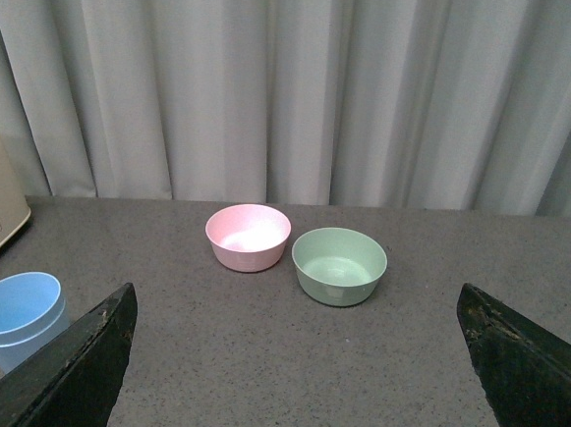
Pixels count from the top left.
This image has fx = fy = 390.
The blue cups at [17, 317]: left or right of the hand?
left
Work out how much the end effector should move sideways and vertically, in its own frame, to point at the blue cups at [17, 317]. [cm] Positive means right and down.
(-24.6, 21.8)
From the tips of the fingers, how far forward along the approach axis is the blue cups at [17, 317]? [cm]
20.0
